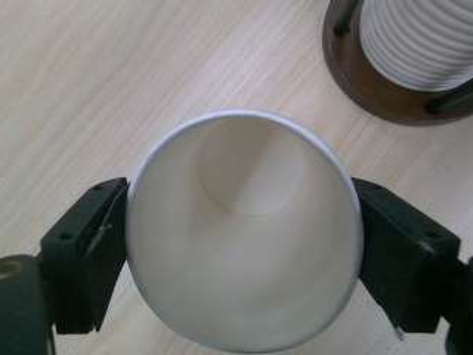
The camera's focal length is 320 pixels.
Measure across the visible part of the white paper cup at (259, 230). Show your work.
True size ≈ 6.1 cm
Endpoints: (127, 230), (361, 230)
Size in the image = 361 − 127 = 234 px
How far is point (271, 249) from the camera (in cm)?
11.5
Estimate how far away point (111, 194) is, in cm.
8.6
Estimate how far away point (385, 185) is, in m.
0.18
